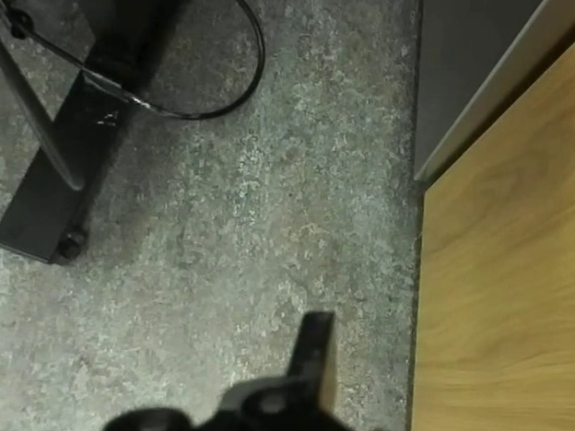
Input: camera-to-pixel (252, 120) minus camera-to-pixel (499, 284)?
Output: 39.9 centimeters
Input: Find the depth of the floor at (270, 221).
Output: 92.9 centimeters
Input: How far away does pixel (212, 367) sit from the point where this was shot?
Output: 87.9 centimeters
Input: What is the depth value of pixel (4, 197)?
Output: 90.9 centimeters
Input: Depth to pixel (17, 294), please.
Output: 88.2 centimeters
